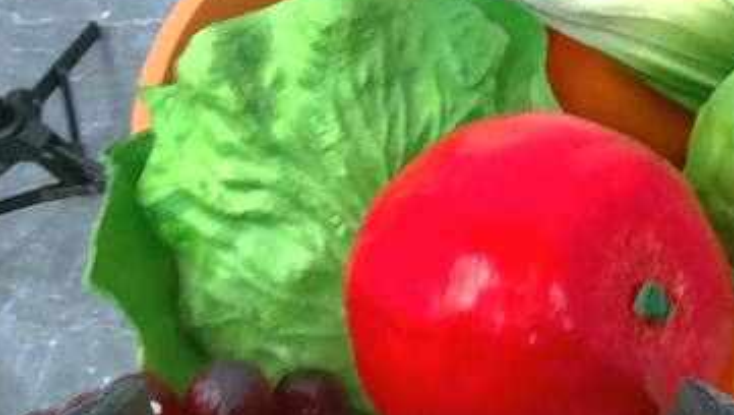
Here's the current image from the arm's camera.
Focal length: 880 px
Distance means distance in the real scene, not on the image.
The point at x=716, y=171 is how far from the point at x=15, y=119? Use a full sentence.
Going straight from the point at x=15, y=119 to the point at x=716, y=171 covers 33.5 cm.

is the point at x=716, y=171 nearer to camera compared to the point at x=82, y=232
yes

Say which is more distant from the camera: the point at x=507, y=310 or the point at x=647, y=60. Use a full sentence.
Depth comparison of the point at x=507, y=310 and the point at x=647, y=60: the farther is the point at x=647, y=60.

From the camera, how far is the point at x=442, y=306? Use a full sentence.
Looking through the camera, the point at x=442, y=306 is about 15.1 cm away.

